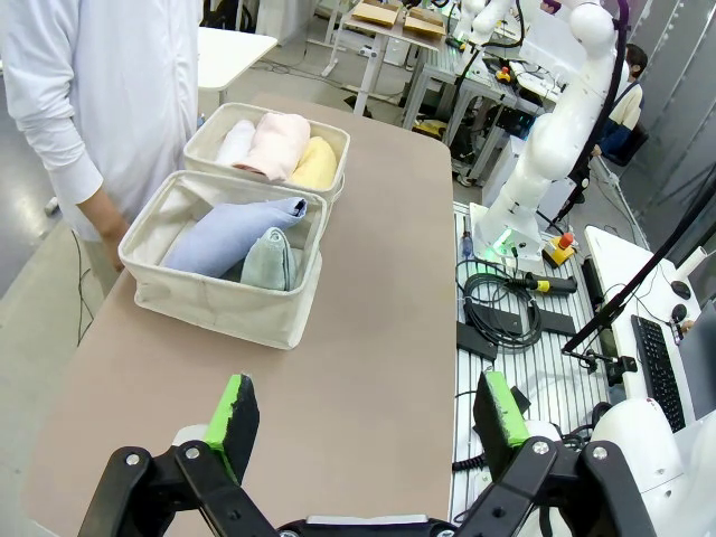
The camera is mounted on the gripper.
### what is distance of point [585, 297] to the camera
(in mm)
Roughly 1084 millimeters.

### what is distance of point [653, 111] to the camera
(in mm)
Roughly 2828 millimeters.

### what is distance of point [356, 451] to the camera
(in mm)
Roughly 534 millimeters.

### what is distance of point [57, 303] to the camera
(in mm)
Roughly 1439 millimeters.

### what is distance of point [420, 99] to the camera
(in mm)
Roughly 2256 millimeters.

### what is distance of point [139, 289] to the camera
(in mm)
Roughly 575 millimeters.

